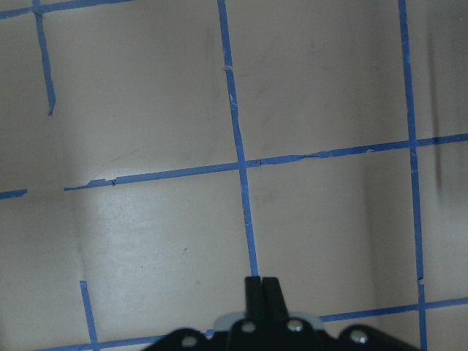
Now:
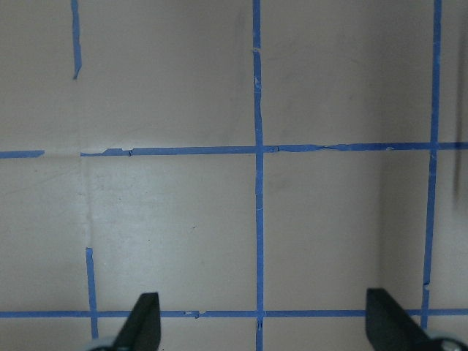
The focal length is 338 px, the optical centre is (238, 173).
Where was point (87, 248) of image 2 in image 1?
[81, 282]
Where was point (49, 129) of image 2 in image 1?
[29, 167]
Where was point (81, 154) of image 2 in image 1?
[65, 189]
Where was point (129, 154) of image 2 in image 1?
[113, 184]
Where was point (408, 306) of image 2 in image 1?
[404, 302]
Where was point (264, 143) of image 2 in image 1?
[246, 159]
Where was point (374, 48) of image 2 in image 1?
[343, 54]
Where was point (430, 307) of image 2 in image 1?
[427, 300]
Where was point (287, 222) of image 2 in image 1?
[278, 234]
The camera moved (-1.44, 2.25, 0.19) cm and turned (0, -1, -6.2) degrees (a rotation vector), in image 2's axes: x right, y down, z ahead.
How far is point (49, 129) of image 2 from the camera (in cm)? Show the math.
Same point in image 1: (29, 167)
Lens distortion: small
Without the rotation = (29, 167) rotated by (0, 1, 6.2) degrees = (39, 145)
Parallax in y = 145 - 129 = 16 px
Pixels from centre = 145 - 173 = -28 px
Depth = (focal length × move down - pixels from centre × move ahead) / parallax = (338 × 2.25 - (-28) × 0.19) / 16 = (760.5 - (-5.32)) / 16 = 765.82 / 16 = 47.9 cm
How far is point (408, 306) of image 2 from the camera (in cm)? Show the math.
Same point in image 1: (404, 302)
Lens distortion: small
Without the rotation = (404, 302) rotated by (0, 1, 6.2) degrees = (396, 321)
Parallax in y = 321 - 306 = 15 px
Pixels from centre = 321 - 173 = 148 px
Depth = (focal length × move down - pixels from centre × move ahead) / parallax = (338 × 2.25 - 148 × 0.19) / 15 = (760.5 - 28.12) / 15 = 732.38 / 15 = 48.8 cm
